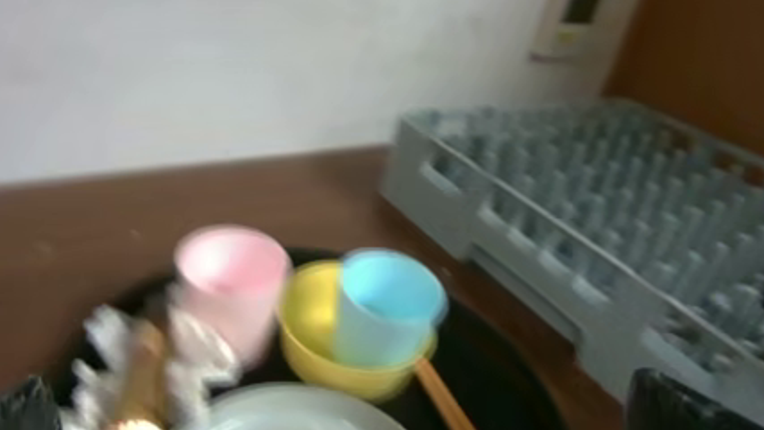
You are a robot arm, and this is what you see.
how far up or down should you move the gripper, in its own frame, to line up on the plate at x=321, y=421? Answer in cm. Move 24.9 cm down.
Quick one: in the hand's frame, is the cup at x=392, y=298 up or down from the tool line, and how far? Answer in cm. The gripper should go 19.0 cm down.
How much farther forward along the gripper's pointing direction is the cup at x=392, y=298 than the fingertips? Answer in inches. Around 11.6 in forward.
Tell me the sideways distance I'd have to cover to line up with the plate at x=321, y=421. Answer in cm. My estimate is 1.7 cm left.
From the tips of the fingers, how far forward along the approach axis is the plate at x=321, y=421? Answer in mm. 228 mm forward.
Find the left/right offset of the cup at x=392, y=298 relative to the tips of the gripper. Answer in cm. Estimate: 3.6 cm right.
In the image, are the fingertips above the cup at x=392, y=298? No.
